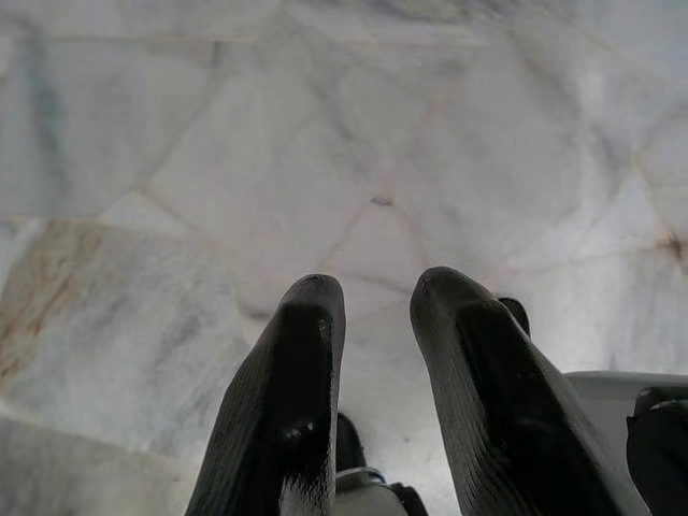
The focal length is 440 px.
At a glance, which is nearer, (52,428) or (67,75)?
(52,428)

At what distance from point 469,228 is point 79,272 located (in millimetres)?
620

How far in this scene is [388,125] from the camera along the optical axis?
710mm

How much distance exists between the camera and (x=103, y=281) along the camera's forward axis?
686 mm

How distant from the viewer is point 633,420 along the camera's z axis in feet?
1.06

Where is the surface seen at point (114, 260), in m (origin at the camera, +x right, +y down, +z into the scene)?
(-0.371, 0.003, 0.691)

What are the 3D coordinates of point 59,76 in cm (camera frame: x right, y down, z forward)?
(-55.0, -34.7, 82.6)

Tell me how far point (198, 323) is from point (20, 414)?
0.984 feet

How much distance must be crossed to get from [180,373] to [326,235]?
307mm

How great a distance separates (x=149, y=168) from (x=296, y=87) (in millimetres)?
278

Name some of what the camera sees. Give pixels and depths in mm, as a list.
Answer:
- marble floor [216,161]: 713 mm

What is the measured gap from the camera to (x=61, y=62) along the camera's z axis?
0.83 m

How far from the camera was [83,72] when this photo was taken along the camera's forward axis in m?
0.82

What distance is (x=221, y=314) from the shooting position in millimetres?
675

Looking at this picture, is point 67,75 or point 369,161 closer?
point 369,161

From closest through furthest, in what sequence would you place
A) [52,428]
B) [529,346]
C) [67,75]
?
[529,346] → [52,428] → [67,75]

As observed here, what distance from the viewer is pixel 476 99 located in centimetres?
71.5

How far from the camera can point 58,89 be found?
81.9cm
